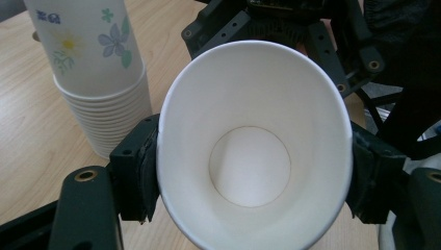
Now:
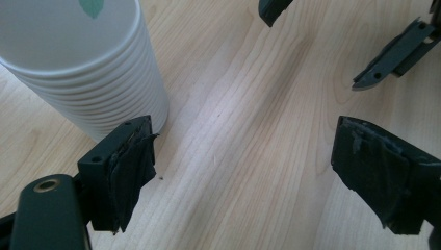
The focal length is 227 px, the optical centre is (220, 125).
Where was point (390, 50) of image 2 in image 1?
moved
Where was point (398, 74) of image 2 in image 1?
moved
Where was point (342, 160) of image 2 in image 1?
on the gripper
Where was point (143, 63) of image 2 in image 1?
[139, 95]
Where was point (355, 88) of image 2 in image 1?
moved
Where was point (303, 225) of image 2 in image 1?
hidden
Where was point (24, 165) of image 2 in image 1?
[43, 176]
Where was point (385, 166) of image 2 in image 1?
on the gripper
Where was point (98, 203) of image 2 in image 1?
on the gripper
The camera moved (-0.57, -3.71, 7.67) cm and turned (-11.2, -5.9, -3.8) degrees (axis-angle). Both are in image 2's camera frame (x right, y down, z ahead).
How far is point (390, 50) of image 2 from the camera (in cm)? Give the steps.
Same point in image 1: it moved, so can't triangulate
Estimated depth ≈ 11.0 cm
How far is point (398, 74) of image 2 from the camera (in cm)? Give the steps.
Same point in image 1: it moved, so can't triangulate
Estimated depth ≈ 11.7 cm
